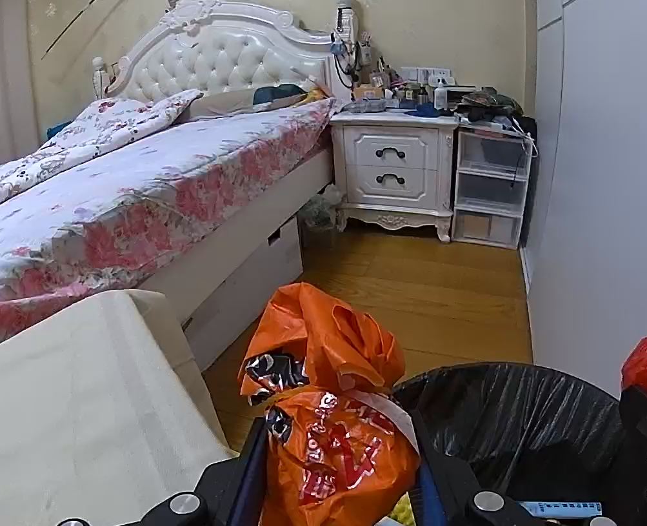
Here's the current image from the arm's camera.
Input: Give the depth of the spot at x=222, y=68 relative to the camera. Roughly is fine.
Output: 7 feet
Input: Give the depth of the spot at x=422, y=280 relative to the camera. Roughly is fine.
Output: 5 feet
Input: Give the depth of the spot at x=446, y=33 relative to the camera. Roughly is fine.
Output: 6 feet
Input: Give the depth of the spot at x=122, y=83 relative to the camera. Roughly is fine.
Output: 8 feet
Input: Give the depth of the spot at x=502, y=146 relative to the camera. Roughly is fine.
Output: 5 feet
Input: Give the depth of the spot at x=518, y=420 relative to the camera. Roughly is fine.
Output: 1 foot
